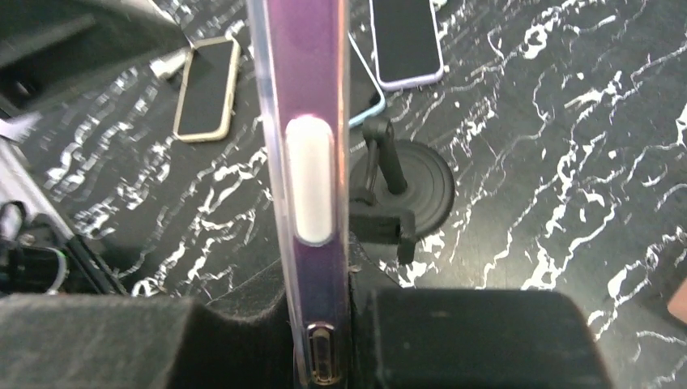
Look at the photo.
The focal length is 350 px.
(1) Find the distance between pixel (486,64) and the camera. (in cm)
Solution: 39 cm
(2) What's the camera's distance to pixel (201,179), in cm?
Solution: 45 cm
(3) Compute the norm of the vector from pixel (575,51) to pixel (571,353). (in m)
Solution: 0.44 m
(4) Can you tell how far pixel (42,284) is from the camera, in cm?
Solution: 42 cm
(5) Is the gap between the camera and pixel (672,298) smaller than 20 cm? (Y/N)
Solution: N
